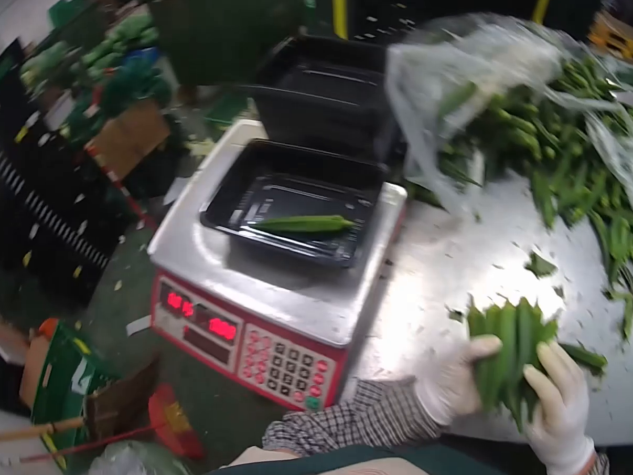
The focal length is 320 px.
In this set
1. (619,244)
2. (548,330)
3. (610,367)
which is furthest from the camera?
(619,244)

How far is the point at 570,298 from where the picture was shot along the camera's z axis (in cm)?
37.7

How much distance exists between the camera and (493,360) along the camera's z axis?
0.26 meters

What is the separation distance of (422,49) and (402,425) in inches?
17.58

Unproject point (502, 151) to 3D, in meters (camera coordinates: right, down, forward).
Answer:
(0.332, -0.162, 0.500)

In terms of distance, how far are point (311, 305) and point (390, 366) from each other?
0.15 m

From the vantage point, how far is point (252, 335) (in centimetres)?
37.5

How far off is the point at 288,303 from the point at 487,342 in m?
0.21

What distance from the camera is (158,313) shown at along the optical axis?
1.421 ft

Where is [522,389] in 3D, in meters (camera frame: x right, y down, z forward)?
(0.190, 0.151, 0.238)

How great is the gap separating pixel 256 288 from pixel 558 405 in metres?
0.34

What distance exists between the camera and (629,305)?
1.103 feet

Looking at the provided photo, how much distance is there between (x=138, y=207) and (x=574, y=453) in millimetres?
2020

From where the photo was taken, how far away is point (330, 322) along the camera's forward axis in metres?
0.33

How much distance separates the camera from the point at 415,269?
457 mm

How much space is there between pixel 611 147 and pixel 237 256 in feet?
2.19

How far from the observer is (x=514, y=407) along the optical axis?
0.24 metres

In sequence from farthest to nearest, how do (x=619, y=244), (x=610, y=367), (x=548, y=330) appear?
(x=619, y=244), (x=610, y=367), (x=548, y=330)

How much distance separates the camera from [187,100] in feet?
7.03

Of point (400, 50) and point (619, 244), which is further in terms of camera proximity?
point (619, 244)

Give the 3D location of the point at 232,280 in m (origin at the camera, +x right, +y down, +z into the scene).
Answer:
(-0.103, 0.050, 0.379)

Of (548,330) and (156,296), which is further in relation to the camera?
(156,296)
